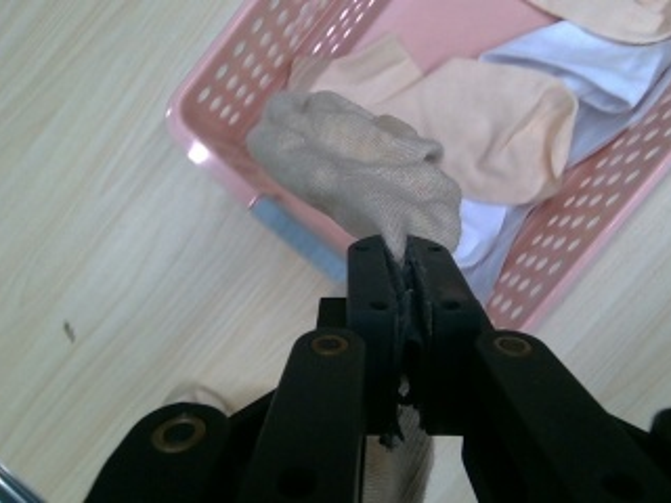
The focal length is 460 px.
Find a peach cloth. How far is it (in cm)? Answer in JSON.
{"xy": [493, 110], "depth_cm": 27.3}
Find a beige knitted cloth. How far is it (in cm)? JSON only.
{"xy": [319, 145], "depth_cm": 14.0}
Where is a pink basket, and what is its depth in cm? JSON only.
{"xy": [277, 30], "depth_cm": 25.5}
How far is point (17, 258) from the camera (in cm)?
31.9
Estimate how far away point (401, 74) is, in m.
0.294
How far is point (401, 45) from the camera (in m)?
0.294
